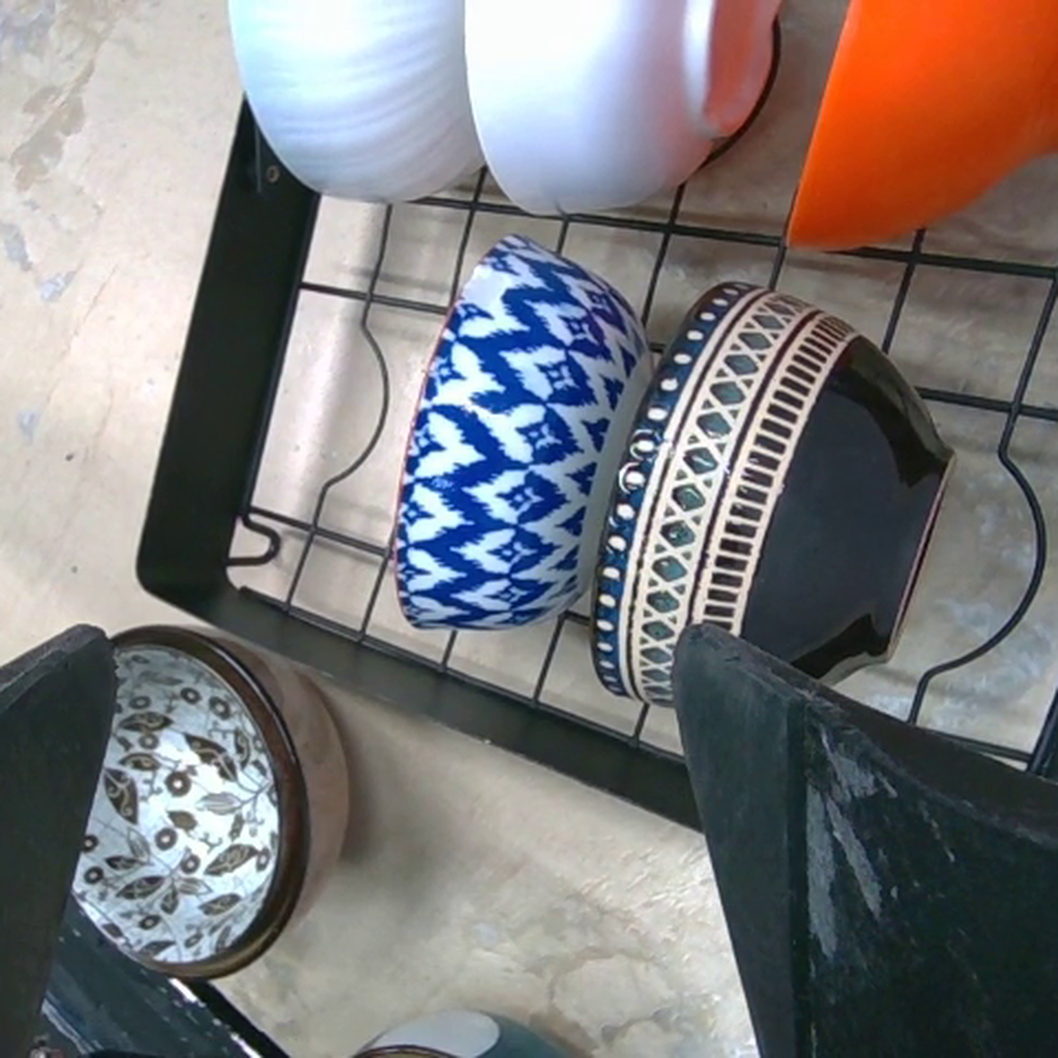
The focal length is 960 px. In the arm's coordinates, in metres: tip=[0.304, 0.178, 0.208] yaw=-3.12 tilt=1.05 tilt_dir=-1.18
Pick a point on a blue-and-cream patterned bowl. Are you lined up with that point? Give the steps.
Blue-and-cream patterned bowl: pixel (532, 395)
Going straight down, the gripper lands at: (588, 625)
Offset right in the picture ≈ -0.013 m
Offset up in the picture ≈ 0.054 m
Picture right, in the arm's axes = (cos(yaw), sin(yaw)) = (cos(-3.12), sin(-3.12)) = (-1.000, -0.022)
Picture up, in the arm's axes = (-sin(yaw), cos(yaw)) = (0.022, -1.000)
Move = offset right · picture right + offset up · picture up = -0.013 · (-1.000, -0.022) + 0.054 · (0.022, -1.000) = (0.014, -0.054) m
Goal = tip + move = (0.304, 0.178) + (0.014, -0.054) = (0.318, 0.124) m
Length of the move = √(0.014² + (-0.054)²) = 0.056 m
Lined up (within 0.02 m)? 0.056 ≥ 0.02, so no
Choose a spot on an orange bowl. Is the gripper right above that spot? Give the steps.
Orange bowl: pixel (973, 82)
Going straight down, the gripper lands at: (588, 625)
Offset right in the picture ≈ 0.079 m
Offset up in the picture ≈ 0.112 m
Picture right, in the arm's axes = (cos(yaw), sin(yaw)) = (cos(-3.12), sin(-3.12)) = (-1.000, -0.022)
Picture up, in the arm's axes = (-sin(yaw), cos(yaw)) = (0.022, -1.000)
Move = offset right · picture right + offset up · picture up = 0.079 · (-1.000, -0.022) + 0.112 · (0.022, -1.000) = (-0.077, -0.114) m
Goal = tip + move = (0.304, 0.178) + (-0.077, -0.114) = (0.227, 0.064) m
Length of the move = √((-0.077)² + (-0.114)²) = 0.138 m
Lined up (within 0.02 m)? 0.138 ≥ 0.02, so no
